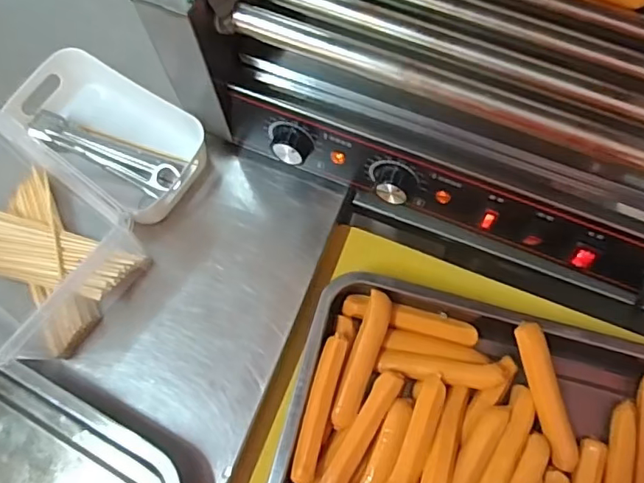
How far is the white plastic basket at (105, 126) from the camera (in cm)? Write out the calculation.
Opposite edges: (39, 66), (189, 190)
True size ≈ 21.6 cm
Size in pixels = √((189 - 39)² + (190 - 66)²) = 195 px
Focal length ≈ 550 px
Distance from the camera = focal length × true size / size in pixels = 550 × 21.6 / 195 = 60.9 cm
